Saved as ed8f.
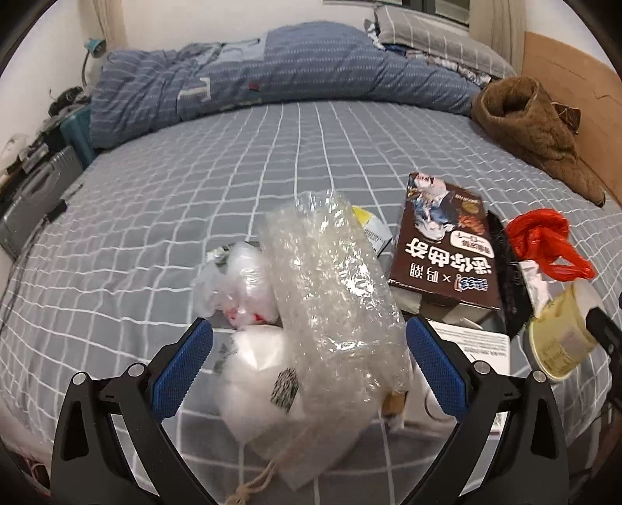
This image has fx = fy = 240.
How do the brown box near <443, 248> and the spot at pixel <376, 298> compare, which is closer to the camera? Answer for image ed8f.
The spot at pixel <376, 298>.
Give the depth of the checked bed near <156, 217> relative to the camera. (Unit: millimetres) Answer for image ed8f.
Around 290 millimeters.
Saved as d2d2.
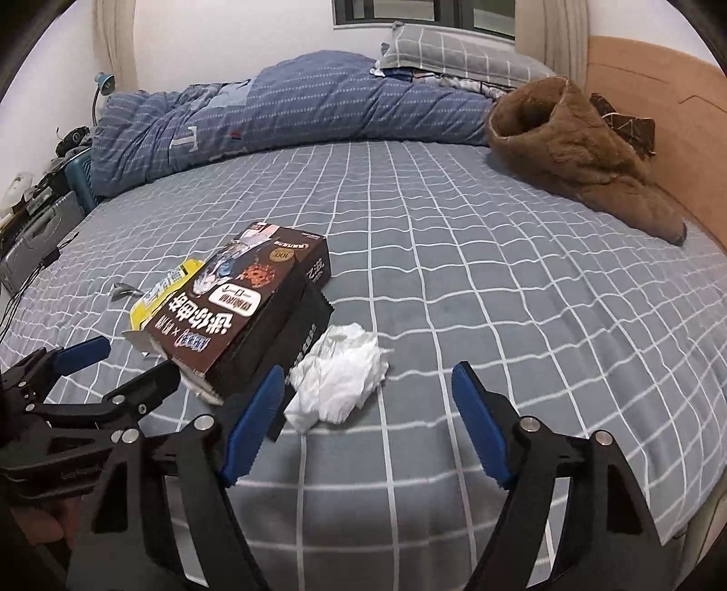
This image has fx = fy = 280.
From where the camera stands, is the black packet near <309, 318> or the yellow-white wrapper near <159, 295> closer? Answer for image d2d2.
The black packet.
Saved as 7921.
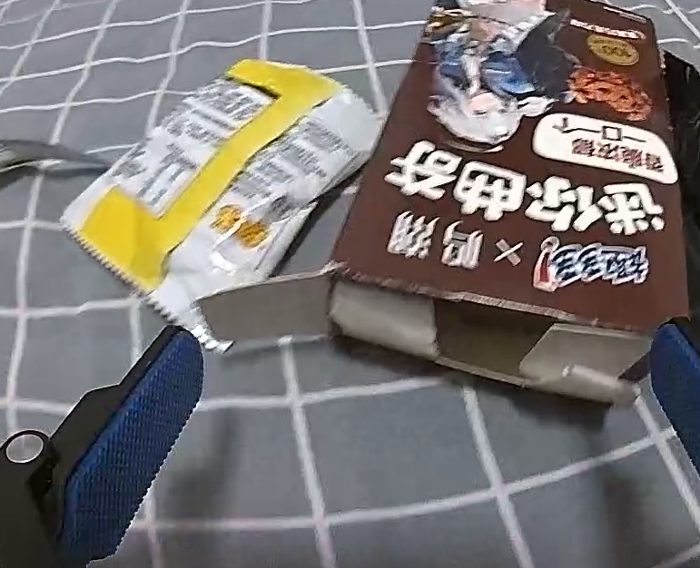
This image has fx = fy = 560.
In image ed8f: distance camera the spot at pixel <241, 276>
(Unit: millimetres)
Around 157 millimeters.
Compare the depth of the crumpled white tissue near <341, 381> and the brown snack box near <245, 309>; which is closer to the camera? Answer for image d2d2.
The crumpled white tissue.
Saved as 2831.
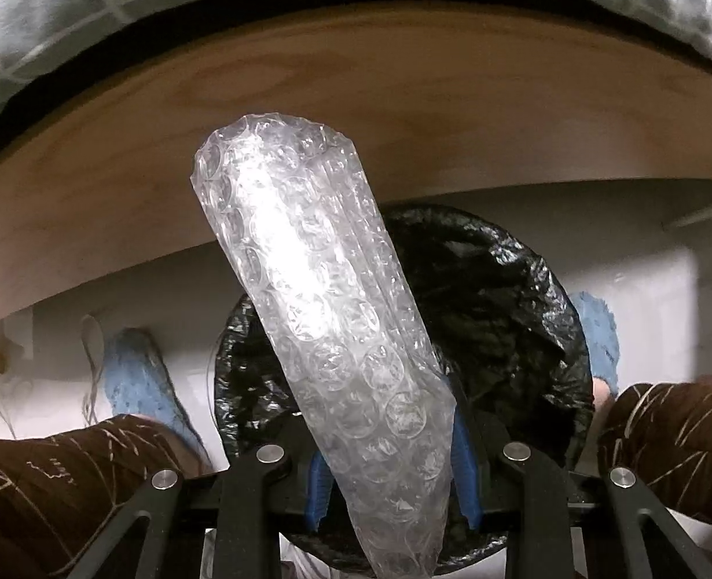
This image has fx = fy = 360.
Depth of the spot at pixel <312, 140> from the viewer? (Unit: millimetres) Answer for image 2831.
Around 95 millimeters.
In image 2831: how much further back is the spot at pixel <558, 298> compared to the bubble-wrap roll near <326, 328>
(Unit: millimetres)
Around 155 millimeters.
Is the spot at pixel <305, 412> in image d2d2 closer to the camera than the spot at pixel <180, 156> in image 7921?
Yes.
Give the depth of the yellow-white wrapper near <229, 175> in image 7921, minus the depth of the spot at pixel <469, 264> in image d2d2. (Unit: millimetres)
-83 millimeters.
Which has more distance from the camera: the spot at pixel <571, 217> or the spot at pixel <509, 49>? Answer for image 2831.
The spot at pixel <571, 217>.
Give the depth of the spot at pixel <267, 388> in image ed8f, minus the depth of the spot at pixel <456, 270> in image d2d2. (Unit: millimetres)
-144 millimeters.
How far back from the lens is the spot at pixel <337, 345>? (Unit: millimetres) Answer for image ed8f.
Around 111 millimeters.
